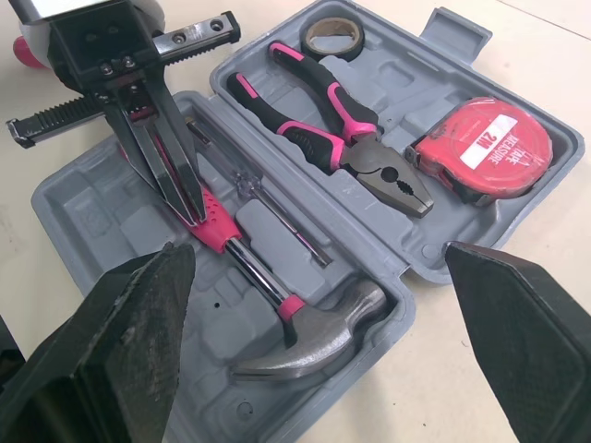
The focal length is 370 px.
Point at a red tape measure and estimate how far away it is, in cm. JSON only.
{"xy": [489, 149], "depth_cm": 18.4}
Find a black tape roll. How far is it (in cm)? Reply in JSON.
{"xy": [329, 27], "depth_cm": 25.6}
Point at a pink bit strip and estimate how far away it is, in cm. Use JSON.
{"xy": [337, 142], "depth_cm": 20.3}
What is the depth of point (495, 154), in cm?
18.2
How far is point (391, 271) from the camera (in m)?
0.170
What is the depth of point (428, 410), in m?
0.159
